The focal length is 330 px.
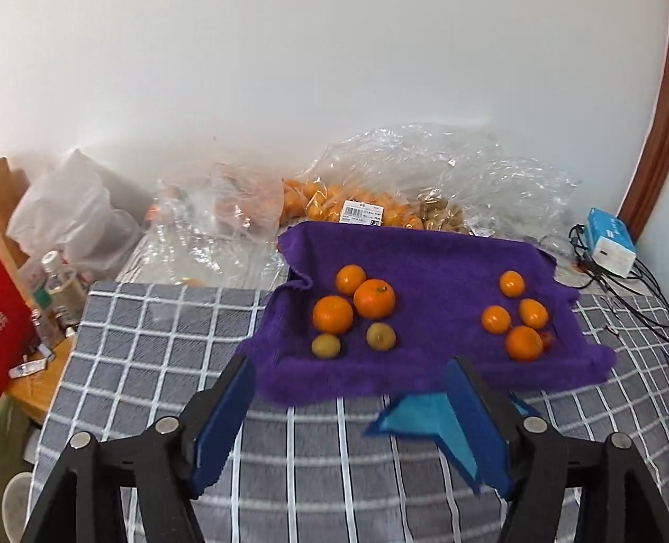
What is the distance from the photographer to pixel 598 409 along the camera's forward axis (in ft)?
0.80

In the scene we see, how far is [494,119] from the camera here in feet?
1.47

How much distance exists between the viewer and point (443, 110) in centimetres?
44.8

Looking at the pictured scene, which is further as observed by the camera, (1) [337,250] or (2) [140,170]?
(2) [140,170]

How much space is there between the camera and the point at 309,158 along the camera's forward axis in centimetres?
50.4

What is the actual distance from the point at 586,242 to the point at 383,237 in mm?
446

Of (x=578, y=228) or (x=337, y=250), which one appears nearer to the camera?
(x=337, y=250)

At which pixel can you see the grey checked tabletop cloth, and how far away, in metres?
(303, 478), 0.211 metres

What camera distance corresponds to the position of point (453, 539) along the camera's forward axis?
0.17 m

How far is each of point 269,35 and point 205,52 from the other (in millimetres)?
103

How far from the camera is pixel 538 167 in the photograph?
0.42 meters

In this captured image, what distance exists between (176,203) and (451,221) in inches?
14.50

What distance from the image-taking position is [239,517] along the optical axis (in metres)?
0.18

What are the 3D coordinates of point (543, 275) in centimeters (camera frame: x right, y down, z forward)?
(27.5, 0.5, 36.5)

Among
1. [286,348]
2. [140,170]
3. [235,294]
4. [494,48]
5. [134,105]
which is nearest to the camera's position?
[286,348]

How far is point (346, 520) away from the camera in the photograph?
186mm

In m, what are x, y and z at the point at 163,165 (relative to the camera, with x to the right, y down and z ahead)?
(-0.308, -0.189, 0.503)

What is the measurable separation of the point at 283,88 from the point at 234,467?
1.577 ft

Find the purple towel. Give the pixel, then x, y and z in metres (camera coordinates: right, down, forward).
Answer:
[436,268], at (0.129, -0.004, 0.399)
